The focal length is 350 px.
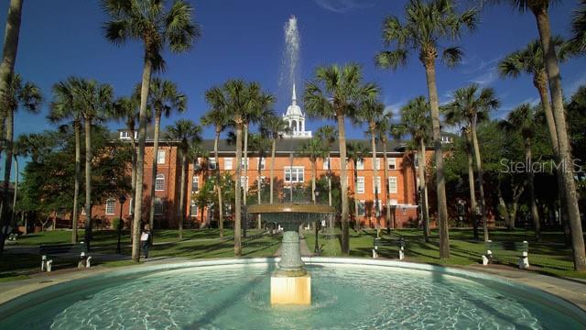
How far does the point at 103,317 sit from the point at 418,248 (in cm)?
1838

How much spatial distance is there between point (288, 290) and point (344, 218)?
10.7m

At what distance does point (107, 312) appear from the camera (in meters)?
6.95

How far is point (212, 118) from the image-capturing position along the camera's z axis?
24.3 meters

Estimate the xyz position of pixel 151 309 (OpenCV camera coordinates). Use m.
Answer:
(-2.87, 2.93, 7.16)

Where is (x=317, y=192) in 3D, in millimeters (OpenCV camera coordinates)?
(1750, 2015, 25438)

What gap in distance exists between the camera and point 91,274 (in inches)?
420

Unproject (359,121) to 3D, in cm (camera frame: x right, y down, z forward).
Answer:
(497, -325, 2638)

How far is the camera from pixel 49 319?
21.1 ft

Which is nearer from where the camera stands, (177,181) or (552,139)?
(552,139)

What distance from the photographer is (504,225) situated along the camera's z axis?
50.4m

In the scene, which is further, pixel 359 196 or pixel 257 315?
pixel 359 196

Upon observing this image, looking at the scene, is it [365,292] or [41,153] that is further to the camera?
[41,153]

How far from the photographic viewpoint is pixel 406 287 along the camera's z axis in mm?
9461

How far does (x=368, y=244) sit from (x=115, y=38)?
64.6ft

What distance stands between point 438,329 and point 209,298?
16.2 feet

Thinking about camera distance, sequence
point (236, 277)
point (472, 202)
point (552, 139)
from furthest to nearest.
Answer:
point (472, 202)
point (552, 139)
point (236, 277)

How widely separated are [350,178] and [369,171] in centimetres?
331

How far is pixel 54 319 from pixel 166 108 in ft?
69.4

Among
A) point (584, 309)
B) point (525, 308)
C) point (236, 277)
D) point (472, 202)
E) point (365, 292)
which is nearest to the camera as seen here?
point (584, 309)

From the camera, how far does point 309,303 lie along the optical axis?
25.1 feet

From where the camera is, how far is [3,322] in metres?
6.16

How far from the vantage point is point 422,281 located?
10.4 m
